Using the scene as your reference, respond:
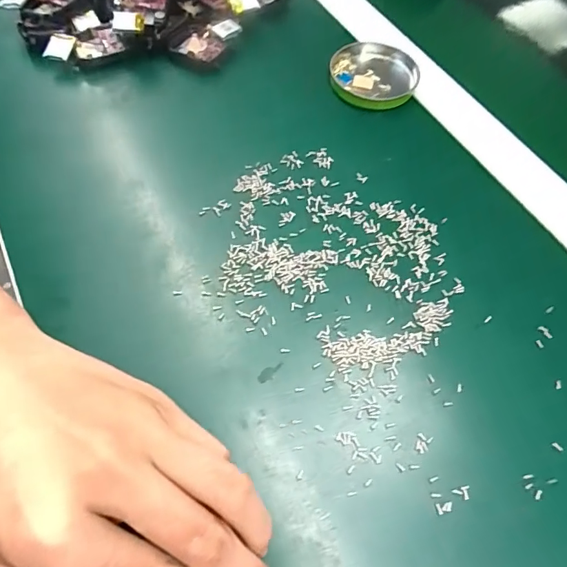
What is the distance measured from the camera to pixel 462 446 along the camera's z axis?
213 mm

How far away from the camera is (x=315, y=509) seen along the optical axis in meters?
0.198

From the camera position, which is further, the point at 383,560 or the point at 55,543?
the point at 383,560

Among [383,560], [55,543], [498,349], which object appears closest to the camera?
[55,543]

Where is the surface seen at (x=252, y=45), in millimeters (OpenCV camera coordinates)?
(-24, -182, 342)

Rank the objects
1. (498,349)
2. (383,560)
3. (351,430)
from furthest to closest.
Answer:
(498,349)
(351,430)
(383,560)

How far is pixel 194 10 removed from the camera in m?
0.356

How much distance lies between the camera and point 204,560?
152mm

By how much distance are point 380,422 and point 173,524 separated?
110mm

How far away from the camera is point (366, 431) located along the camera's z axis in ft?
0.705

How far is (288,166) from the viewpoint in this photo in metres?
0.296

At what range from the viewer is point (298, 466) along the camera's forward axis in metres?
0.207

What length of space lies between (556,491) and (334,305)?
0.134m

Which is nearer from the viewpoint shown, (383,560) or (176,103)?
(383,560)

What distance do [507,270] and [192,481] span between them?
0.211 meters

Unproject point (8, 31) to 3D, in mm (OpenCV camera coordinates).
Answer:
(-226, -207, 366)

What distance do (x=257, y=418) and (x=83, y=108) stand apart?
0.257 metres

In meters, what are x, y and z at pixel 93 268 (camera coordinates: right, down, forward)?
(-0.133, -0.011, 0.313)

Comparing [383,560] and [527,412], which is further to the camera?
[527,412]

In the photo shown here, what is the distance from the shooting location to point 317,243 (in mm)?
266

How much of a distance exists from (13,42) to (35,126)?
4.09 inches

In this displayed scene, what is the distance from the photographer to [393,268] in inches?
10.21

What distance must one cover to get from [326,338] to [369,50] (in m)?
0.244
